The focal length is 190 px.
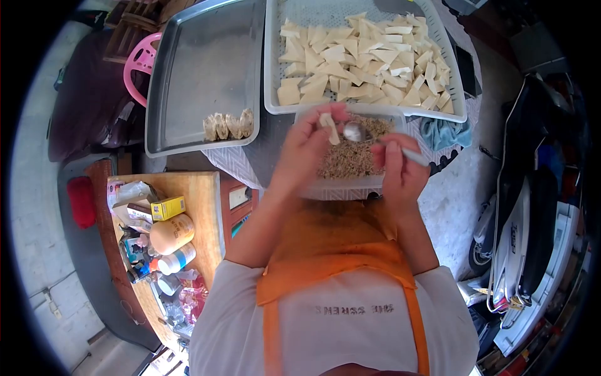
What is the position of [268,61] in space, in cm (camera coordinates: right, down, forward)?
(-7.1, -27.2, 30.9)

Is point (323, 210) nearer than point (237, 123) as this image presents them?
No

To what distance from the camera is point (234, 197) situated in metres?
0.784

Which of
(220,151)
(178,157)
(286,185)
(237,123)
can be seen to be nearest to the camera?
(286,185)

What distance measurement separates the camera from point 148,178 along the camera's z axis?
1.901 ft

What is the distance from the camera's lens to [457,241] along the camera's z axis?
1.051m

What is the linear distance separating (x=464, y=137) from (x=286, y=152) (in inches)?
17.75

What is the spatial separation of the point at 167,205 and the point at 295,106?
47.0 cm

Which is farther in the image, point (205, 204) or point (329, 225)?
point (205, 204)

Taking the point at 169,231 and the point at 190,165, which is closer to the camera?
the point at 169,231

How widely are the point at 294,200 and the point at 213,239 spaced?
1.560 ft

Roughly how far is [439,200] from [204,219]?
4.239 feet

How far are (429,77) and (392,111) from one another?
142mm

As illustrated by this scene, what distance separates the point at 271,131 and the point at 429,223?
3.788 ft

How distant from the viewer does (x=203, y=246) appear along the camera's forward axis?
615 millimetres

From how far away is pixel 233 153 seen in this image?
0.403 metres

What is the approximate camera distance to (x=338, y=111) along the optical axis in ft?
0.829

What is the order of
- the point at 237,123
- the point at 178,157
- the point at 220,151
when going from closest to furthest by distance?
1. the point at 237,123
2. the point at 220,151
3. the point at 178,157

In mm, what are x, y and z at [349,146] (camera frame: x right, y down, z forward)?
(88, -100, 360)

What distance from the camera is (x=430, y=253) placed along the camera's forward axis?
0.303 meters

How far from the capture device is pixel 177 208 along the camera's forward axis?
1.719ft

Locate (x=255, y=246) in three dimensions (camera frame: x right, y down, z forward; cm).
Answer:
(-7.8, 7.8, 29.6)

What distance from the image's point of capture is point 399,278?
0.212m
